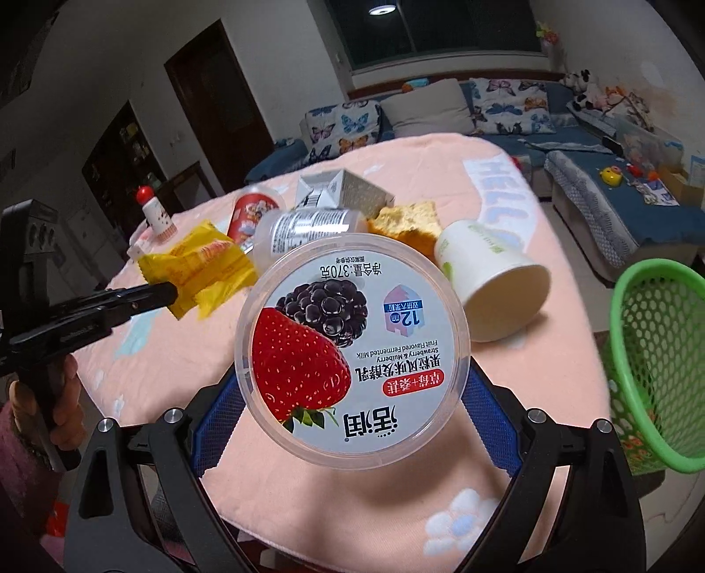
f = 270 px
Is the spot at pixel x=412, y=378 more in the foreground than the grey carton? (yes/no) Yes.
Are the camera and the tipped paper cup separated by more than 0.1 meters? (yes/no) Yes.
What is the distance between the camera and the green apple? No green apple visible.
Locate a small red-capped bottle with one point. x=157, y=216
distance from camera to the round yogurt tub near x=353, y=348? 0.088 meters.
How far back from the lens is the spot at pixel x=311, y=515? 0.124 meters.
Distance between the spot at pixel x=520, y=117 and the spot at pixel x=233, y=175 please 2.738 meters.
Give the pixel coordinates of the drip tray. Not visible.
